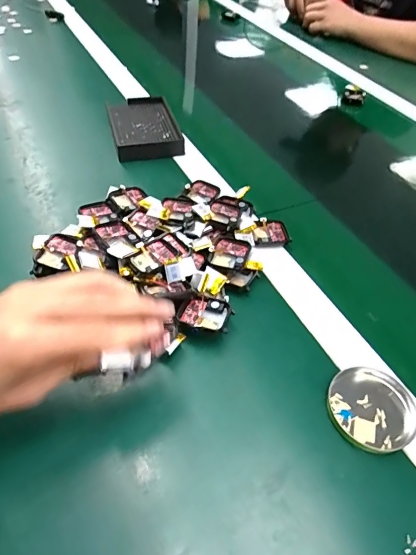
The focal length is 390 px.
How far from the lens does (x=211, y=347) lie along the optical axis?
343 millimetres

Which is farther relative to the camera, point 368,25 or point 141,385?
point 368,25

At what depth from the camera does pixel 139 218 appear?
41.9 cm

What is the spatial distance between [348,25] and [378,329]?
0.81 meters

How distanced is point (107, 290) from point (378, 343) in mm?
339

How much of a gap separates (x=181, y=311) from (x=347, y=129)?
1.12m

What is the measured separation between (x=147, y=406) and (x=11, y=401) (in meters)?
0.11

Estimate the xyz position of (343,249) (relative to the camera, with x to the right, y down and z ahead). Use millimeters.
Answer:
(164, -34, 471)

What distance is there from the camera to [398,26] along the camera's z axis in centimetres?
88.6

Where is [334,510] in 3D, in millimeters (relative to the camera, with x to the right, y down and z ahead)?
(84, 155, 259)

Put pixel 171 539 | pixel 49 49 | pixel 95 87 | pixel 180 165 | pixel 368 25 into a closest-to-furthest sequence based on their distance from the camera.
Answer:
pixel 171 539
pixel 180 165
pixel 95 87
pixel 49 49
pixel 368 25

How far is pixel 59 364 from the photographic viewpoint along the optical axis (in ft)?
0.74

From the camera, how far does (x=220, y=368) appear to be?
33.3 cm

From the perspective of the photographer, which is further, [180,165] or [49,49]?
[49,49]

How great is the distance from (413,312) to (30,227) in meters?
0.43

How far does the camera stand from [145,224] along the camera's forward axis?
16.34 inches

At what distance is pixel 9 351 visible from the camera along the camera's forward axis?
20.2 centimetres

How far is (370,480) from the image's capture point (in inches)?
10.75

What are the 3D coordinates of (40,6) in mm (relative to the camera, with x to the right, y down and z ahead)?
(-398, -646, 941)

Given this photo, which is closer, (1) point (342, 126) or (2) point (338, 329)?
(2) point (338, 329)

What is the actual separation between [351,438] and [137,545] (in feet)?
0.54

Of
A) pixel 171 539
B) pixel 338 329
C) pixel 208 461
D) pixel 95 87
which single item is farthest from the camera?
pixel 95 87

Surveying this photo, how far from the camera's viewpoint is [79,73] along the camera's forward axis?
674 millimetres
